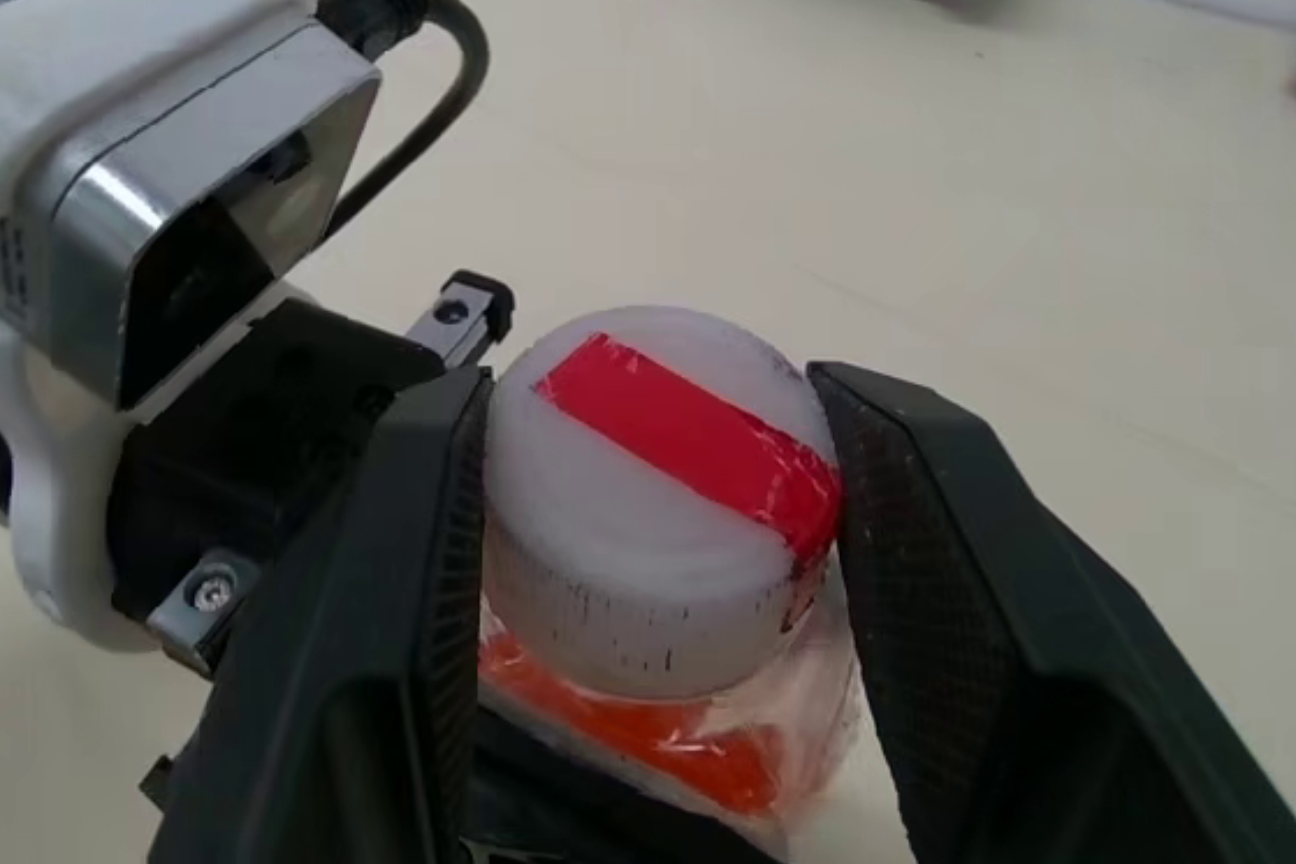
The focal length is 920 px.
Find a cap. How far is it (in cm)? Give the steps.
Position in the image: (645, 489)
Edge pixels: (661, 309), (661, 698)
Apparent span = 698 - 309 = 389 px
Physical span ≈ 4.1 cm
Distance = focal length × physical span / apparent span = 920 × 4.1 / 389 = 9.7 cm
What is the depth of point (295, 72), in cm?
10.6
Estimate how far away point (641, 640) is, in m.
0.086
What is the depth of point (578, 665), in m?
0.092
